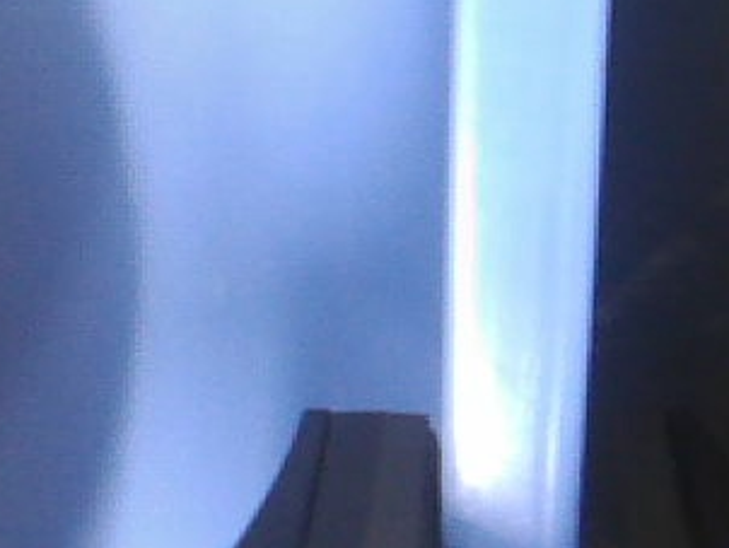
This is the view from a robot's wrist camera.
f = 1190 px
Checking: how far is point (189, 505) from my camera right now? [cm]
Around 15.4 cm.
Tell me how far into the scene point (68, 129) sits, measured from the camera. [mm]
Around 151 mm.
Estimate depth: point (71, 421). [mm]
Around 156 mm.
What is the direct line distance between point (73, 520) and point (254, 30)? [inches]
Around 2.6 in.
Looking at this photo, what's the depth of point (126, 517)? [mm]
Around 156 mm.
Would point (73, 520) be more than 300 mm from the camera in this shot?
No.
